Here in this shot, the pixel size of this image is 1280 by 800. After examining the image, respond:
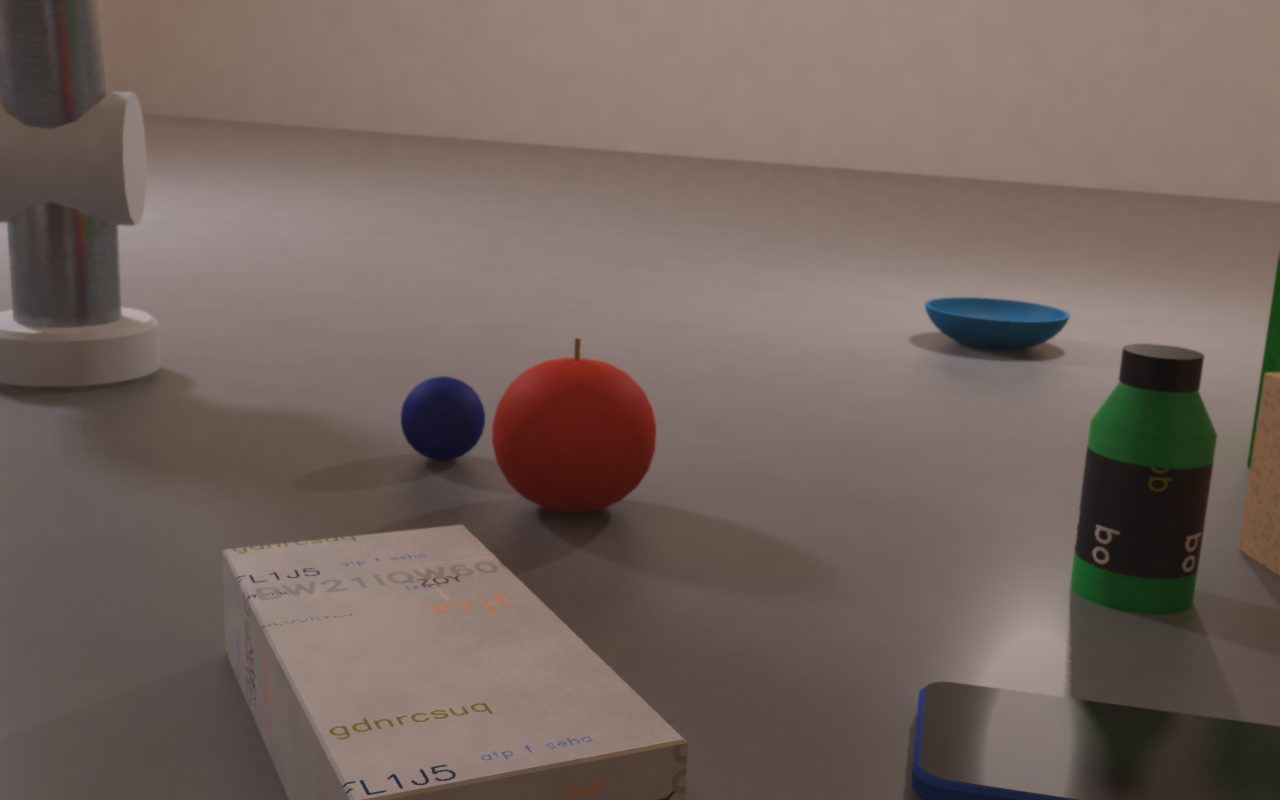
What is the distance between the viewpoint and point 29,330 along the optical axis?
2.658 feet

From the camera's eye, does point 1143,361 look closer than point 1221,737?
No

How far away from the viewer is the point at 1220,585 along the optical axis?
577 millimetres

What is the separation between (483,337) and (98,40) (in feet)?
1.133

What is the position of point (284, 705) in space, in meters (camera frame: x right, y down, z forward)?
(-0.097, 0.083, 0.375)

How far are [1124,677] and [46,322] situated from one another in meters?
0.639

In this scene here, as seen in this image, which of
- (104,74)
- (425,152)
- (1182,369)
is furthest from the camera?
(425,152)

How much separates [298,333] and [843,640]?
0.622 metres

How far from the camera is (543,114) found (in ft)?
11.770

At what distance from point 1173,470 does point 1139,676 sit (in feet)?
0.287

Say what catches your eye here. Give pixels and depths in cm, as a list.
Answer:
- bowl (993, 329): 103.9 cm
- ball (442, 418): 68.4 cm

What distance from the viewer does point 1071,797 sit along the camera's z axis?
1.253ft

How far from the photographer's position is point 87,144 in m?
0.794

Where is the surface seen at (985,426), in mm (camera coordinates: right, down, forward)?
(207, 16, 829)

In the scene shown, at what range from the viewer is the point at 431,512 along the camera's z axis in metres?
0.625

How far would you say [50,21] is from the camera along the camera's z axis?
767mm

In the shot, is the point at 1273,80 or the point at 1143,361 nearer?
the point at 1143,361

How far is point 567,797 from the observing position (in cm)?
33.1
